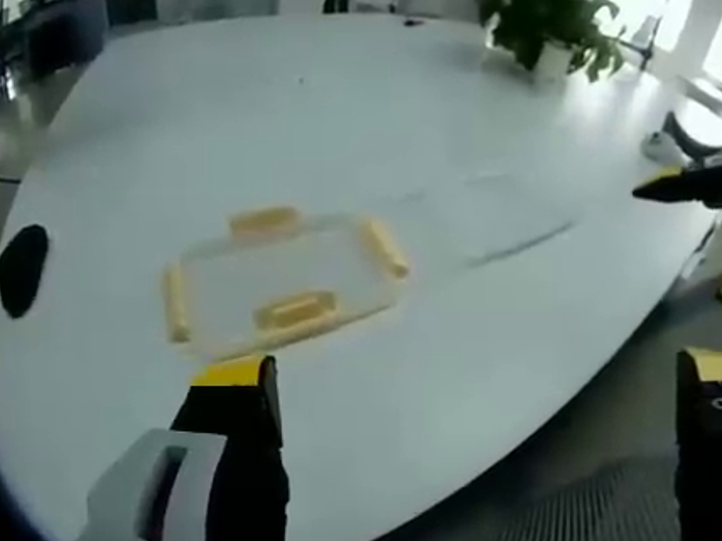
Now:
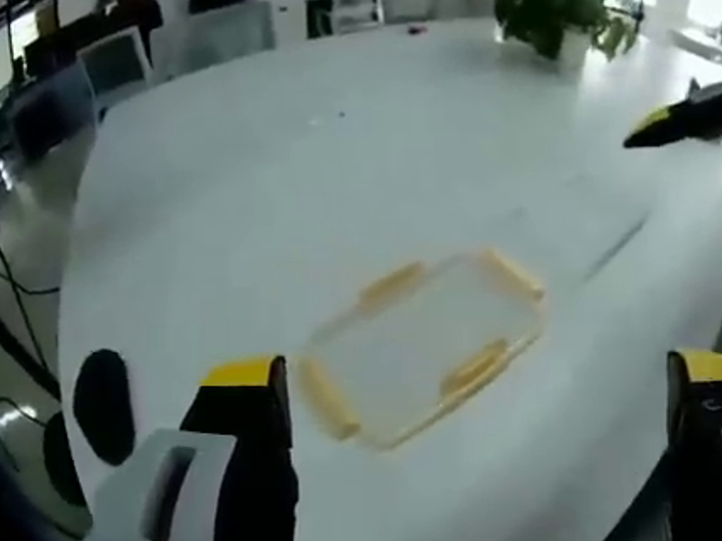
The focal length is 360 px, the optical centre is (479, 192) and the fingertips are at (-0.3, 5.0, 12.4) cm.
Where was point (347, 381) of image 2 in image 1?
[196, 297]
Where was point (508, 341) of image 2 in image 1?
[342, 299]
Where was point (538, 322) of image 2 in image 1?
[392, 295]
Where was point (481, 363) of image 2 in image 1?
[299, 307]
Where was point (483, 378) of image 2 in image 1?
[311, 326]
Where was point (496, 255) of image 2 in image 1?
[374, 226]
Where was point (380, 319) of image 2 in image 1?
[245, 253]
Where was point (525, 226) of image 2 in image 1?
[423, 208]
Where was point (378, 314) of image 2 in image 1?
[246, 249]
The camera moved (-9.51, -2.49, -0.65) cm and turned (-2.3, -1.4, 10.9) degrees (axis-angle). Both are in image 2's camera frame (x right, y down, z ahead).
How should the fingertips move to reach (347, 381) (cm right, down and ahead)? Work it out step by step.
Match in image 1: (196, 297)
Lens distortion: too large to triangulate
Estimated depth ~ 21.6 cm
Right of the camera ~ -9.3 cm
Down from the camera ~ 13.4 cm
From the fingertips = (right, down, depth) - fingertips = (-9.3, 13.4, 21.6) - (-0.3, 5.0, 12.4) = (-9.0, 8.4, 9.2) cm
Between the fingers? no
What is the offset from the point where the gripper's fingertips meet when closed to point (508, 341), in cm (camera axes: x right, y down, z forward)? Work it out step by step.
Match in image 1: (342, 299)
Lens distortion: too large to triangulate
Estimated depth ~ 26.1 cm
Right of the camera ~ 2.2 cm
Down from the camera ~ 11.6 cm
From the fingertips = (right, down, depth) - fingertips = (2.2, 11.6, 26.1) - (-0.3, 5.0, 12.4) = (2.5, 6.6, 13.7) cm
Between the fingers? no
